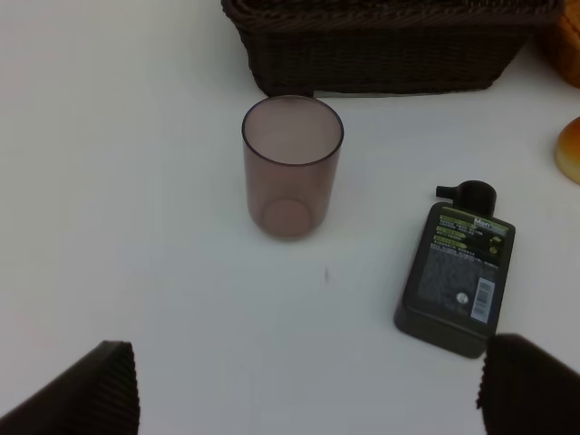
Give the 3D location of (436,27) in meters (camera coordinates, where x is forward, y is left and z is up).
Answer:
(0.459, -0.117, 0.161)

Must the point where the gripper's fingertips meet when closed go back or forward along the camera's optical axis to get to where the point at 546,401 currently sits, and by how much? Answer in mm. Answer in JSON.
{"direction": "back", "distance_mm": 29}

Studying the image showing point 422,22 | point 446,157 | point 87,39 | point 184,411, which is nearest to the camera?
point 184,411

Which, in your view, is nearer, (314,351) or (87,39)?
(314,351)

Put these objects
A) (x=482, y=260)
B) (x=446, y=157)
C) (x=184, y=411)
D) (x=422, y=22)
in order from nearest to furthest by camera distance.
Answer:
1. (x=184, y=411)
2. (x=482, y=260)
3. (x=422, y=22)
4. (x=446, y=157)

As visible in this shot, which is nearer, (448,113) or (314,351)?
(314,351)

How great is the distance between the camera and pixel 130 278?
41.1cm

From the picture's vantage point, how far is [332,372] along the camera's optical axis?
37.9cm

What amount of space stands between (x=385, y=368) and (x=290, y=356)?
2.62 inches

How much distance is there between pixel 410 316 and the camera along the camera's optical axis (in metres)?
0.373

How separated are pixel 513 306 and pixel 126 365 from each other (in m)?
0.360

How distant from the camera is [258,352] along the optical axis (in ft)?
1.260

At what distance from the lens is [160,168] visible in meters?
0.472

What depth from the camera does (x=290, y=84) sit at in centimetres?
51.1

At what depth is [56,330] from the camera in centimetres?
38.5

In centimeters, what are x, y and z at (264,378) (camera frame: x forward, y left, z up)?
(37.4, 2.1, -10.6)

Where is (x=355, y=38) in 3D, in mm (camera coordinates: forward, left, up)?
(463, -51, 154)

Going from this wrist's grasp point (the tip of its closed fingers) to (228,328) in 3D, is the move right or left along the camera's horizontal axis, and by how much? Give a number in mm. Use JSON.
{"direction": "left", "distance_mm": 51}

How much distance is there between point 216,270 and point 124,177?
0.395 feet

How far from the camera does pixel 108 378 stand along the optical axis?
0.105 meters

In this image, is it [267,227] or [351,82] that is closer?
[267,227]

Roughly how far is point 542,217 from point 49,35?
0.499 meters

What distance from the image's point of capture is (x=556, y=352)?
39.6cm

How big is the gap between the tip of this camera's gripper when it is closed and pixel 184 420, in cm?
26.3

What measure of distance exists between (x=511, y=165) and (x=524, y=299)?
0.135m

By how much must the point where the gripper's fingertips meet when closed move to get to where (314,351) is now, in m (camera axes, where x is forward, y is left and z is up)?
(0.263, -0.011, -0.061)

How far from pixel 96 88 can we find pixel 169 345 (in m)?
0.271
